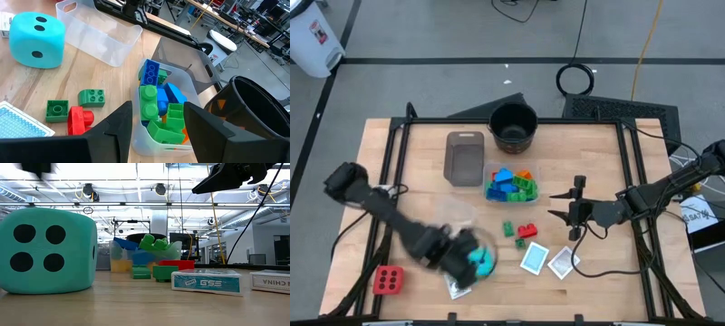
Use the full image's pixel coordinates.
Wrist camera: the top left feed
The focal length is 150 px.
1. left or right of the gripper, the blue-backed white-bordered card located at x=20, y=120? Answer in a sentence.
With the gripper as reference, the blue-backed white-bordered card located at x=20, y=120 sits to the left.
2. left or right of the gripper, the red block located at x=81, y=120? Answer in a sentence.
With the gripper as reference, the red block located at x=81, y=120 sits to the left.
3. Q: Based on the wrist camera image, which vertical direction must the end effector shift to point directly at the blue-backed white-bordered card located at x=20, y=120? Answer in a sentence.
In image space, the end effector points at the blue-backed white-bordered card located at x=20, y=120 after moving down.
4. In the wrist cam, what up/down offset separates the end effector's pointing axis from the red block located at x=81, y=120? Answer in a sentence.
Looking through the wrist camera, the vertical separation between the gripper's forward line and the red block located at x=81, y=120 is 8.2 centimeters down.
